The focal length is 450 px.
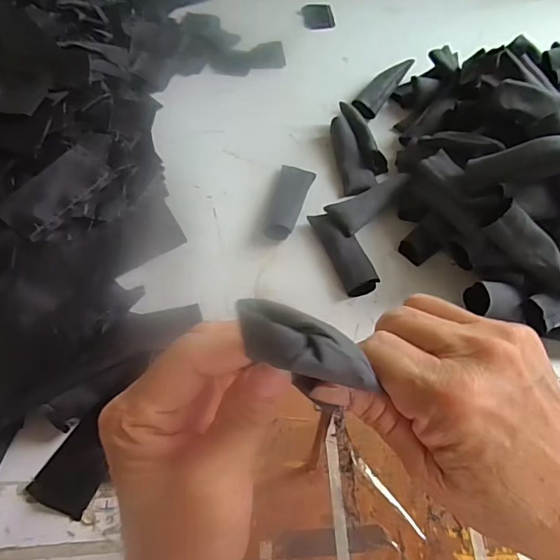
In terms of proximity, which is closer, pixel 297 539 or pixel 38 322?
pixel 297 539

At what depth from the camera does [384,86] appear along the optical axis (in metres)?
0.61

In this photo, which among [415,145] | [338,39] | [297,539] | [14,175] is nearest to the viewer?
[297,539]

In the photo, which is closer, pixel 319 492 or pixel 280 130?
pixel 319 492

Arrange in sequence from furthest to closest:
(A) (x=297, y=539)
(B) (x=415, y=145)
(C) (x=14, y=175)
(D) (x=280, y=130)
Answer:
(D) (x=280, y=130) → (B) (x=415, y=145) → (C) (x=14, y=175) → (A) (x=297, y=539)

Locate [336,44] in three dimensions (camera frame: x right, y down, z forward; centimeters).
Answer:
(8.7, -36.3, 69.9)

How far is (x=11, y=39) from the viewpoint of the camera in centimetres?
55.0

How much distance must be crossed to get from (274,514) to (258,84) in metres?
0.55

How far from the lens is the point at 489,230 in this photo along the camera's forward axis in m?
0.41

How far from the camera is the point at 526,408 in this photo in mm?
151

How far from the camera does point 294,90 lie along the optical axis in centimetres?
63.8

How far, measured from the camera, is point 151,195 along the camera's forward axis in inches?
19.95

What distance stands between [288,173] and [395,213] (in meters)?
0.14

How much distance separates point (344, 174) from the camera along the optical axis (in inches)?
21.06

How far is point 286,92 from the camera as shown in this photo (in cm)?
63.4

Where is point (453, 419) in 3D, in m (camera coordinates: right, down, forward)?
(0.056, 0.045, 0.142)

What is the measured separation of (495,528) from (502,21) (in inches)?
31.43

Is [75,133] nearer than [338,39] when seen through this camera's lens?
Yes

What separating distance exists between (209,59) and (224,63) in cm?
2.3

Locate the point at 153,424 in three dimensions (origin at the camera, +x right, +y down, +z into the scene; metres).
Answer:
(-0.045, 0.051, 0.158)

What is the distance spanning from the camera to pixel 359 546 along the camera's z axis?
1.100 ft

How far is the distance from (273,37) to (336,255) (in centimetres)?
40.9

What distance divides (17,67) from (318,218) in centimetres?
38.6
